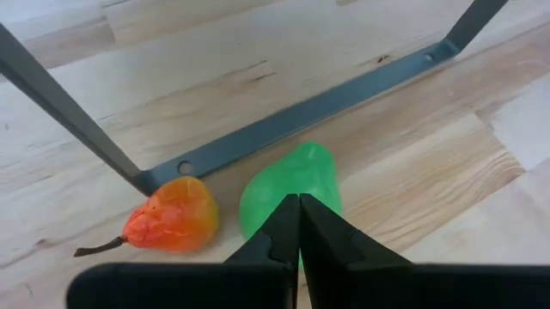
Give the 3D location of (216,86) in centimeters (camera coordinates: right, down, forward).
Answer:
(-3.5, -4.1, 16.1)

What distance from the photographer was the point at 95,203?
128 mm

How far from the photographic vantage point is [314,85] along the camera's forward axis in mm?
167

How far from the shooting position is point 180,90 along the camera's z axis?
0.157 m

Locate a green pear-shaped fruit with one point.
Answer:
(289, 190)

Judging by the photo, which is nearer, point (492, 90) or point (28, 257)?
point (28, 257)

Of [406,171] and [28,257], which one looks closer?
[28,257]

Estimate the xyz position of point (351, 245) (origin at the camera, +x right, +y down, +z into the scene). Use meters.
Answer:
(0.017, 0.021, 0.065)

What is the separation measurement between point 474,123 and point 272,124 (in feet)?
0.405

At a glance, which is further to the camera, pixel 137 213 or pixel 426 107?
pixel 426 107

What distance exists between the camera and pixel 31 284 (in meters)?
0.113

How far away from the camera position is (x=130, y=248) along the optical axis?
4.81 inches

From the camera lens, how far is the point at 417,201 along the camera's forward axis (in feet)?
0.472

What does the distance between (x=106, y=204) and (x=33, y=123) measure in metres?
0.062

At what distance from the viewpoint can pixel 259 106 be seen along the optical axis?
15.8 cm

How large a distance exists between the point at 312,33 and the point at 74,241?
17.6cm

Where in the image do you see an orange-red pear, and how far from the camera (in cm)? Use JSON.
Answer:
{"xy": [172, 216], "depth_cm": 10.6}

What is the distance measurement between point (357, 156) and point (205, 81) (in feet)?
0.315

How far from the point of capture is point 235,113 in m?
0.154
